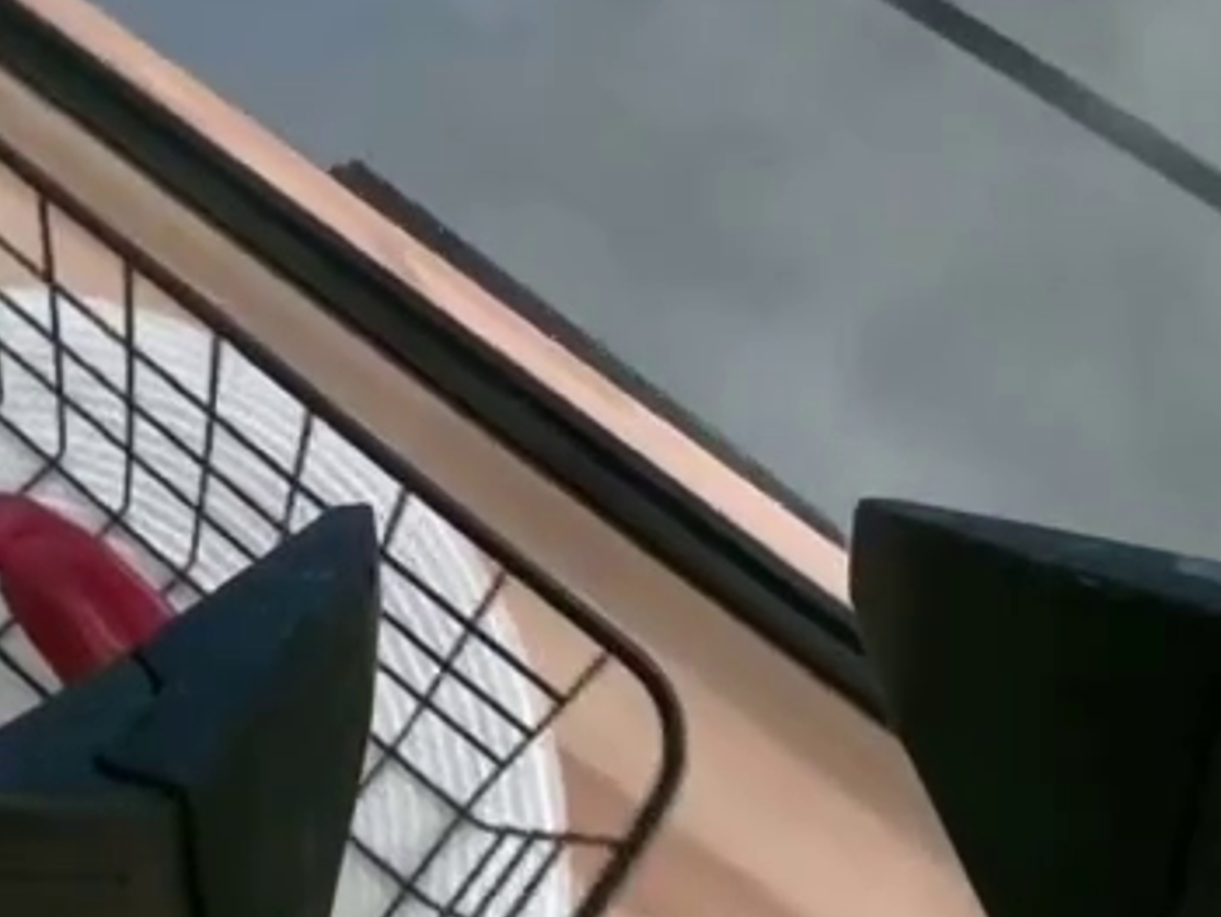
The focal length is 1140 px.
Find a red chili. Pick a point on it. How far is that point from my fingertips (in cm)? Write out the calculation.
Where the fingertips would meet: pixel (631, 545), depth ≈ 10.9 cm
Red chili: pixel (88, 611), depth ≈ 31.8 cm
Forward = object depth - fingertip depth = 31.8 - 10.9 = 20.9 cm
Right of the fingertips ≈ -13.3 cm
Down from the fingertips ≈ 5.5 cm
Distance = sqrt(forward^2 + right^2 + down^2) = sqrt(20.9^2 + (-13.3)^2 + 5.5^2) = 25.4 cm
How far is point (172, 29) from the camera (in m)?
1.506
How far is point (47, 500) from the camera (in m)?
0.365
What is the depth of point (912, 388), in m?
1.394
